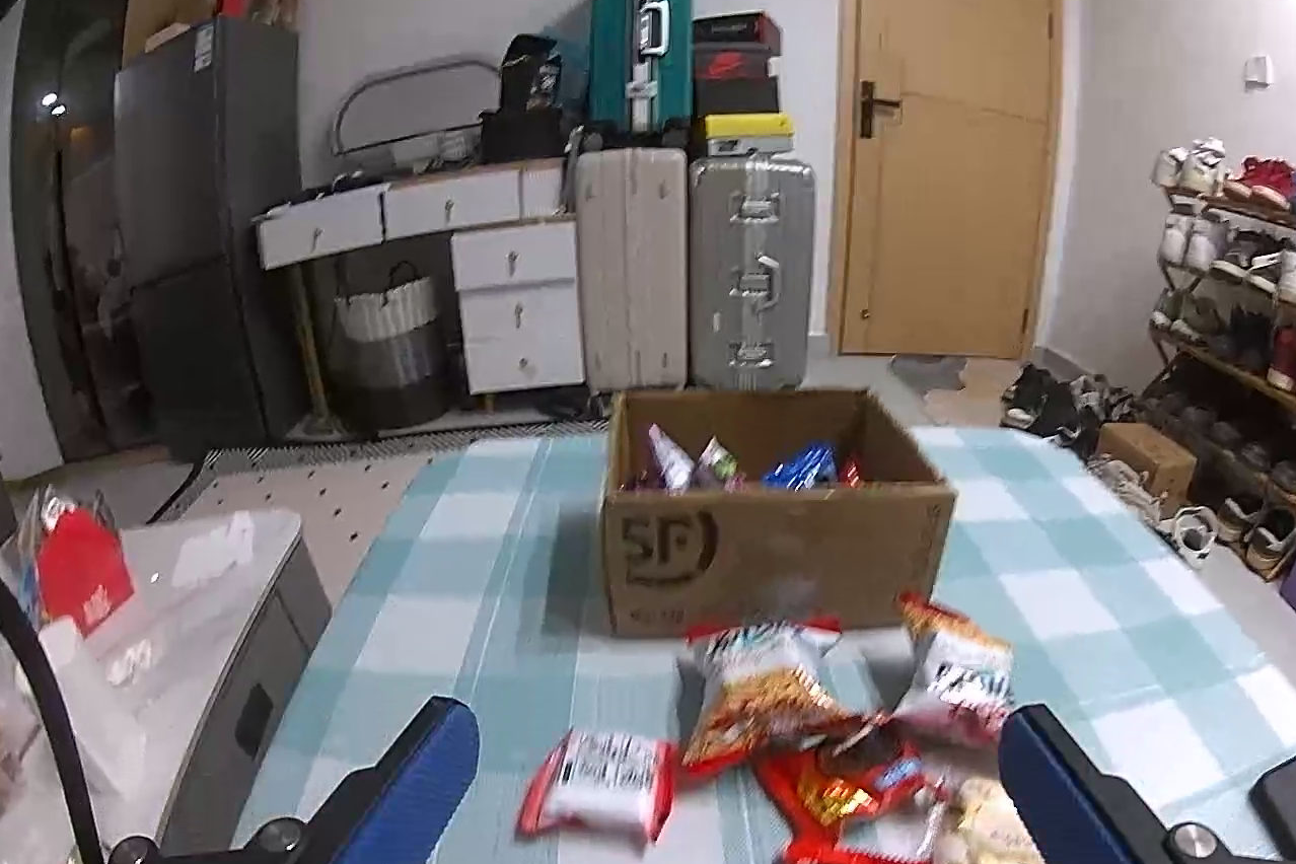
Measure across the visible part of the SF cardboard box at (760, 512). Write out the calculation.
Actual span ≈ 20.3 cm
Edges: (600, 514), (952, 510)
Span in pixels = √((952 - 600)² + (514 - 510)²) = 352 px
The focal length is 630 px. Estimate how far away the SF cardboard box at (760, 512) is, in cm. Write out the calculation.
Distance from the camera = focal length × actual span / span in pixels = 630 × 20.3 / 352 = 36.3 cm
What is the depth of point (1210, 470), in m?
1.382
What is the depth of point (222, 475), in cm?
144.1
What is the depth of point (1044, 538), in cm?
50.0
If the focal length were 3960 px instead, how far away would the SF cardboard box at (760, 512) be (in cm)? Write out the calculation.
Distance from the camera = focal length × actual span / span in pixels = 3960 × 20.3 / 352 = 228.4 cm
